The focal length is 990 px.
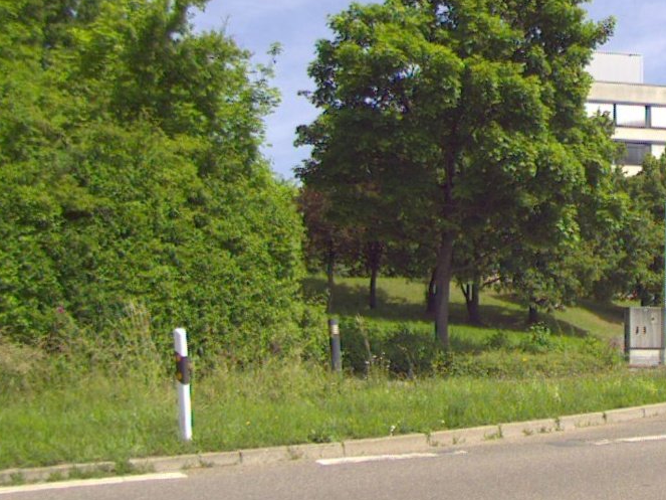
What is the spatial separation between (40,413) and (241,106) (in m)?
9.08

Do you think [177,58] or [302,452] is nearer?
[302,452]

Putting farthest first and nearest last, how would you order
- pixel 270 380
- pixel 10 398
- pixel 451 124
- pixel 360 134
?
pixel 451 124 > pixel 360 134 > pixel 270 380 > pixel 10 398

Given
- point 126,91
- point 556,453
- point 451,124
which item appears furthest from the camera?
point 451,124

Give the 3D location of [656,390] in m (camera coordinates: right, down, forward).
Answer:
(4.51, 1.89, 13.28)

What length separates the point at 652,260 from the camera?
201 feet

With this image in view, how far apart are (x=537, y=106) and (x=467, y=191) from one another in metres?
2.77

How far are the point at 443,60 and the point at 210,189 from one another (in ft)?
17.4

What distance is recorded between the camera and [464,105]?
879 inches

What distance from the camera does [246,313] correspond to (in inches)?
669

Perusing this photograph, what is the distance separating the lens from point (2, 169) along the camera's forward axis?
15.6 metres

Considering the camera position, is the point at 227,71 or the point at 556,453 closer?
the point at 556,453

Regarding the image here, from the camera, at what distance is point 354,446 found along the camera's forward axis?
29.8 feet

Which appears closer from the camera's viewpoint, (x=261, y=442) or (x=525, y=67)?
(x=261, y=442)

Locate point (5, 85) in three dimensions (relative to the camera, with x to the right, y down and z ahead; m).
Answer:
(-4.88, -2.38, 15.97)

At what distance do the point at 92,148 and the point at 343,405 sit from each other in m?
7.76

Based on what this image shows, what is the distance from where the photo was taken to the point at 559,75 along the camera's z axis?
2100 centimetres

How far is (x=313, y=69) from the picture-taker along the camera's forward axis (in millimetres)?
23134

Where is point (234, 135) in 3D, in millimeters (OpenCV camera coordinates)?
(-1655, -1917, 17837)

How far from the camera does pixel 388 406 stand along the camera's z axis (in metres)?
10.1

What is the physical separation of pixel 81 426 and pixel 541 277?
32.5 meters

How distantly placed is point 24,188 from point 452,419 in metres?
8.26

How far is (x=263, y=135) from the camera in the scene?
63.7 ft
